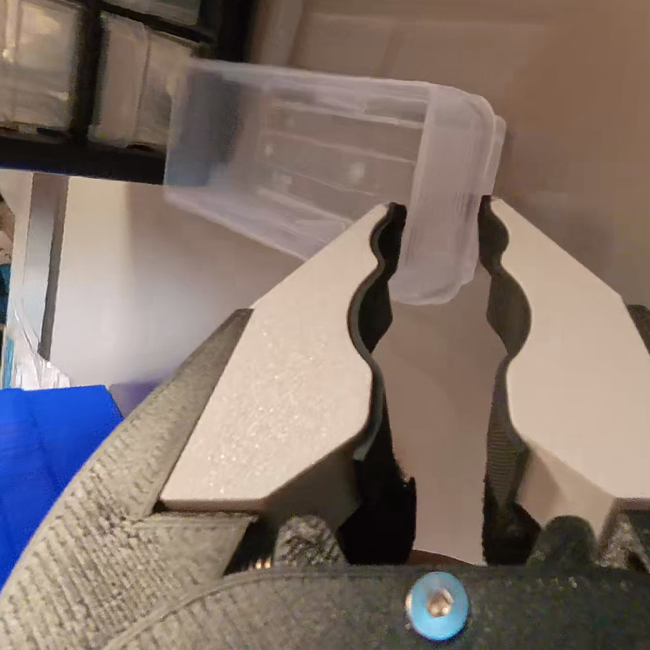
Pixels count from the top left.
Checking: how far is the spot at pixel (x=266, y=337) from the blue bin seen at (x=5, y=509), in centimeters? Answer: 29.6 centimeters
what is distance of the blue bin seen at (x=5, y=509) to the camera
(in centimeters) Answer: 33.0 centimeters
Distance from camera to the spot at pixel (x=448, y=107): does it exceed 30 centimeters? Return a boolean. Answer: False
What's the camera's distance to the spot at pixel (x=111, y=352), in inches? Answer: 17.4 inches
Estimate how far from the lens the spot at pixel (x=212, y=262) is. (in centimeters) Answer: 30.2 centimeters
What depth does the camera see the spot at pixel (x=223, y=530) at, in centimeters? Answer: 6.9 centimeters
